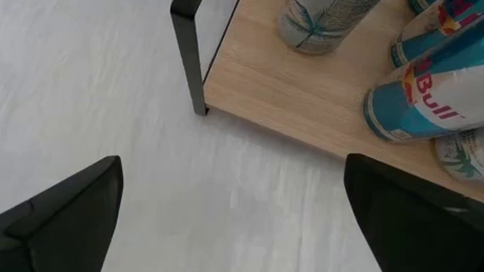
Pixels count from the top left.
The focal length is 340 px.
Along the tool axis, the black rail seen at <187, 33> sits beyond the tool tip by 6.2 cm.
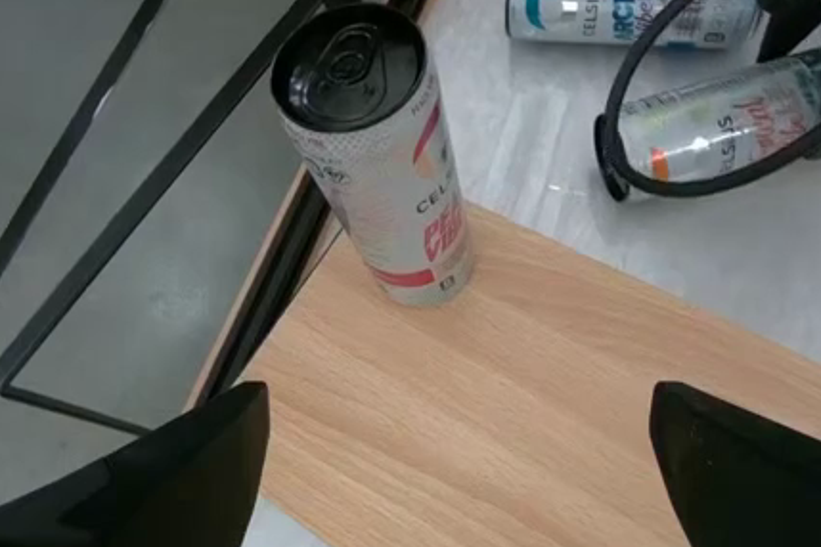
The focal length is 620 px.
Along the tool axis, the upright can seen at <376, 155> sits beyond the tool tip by 11.6 cm.
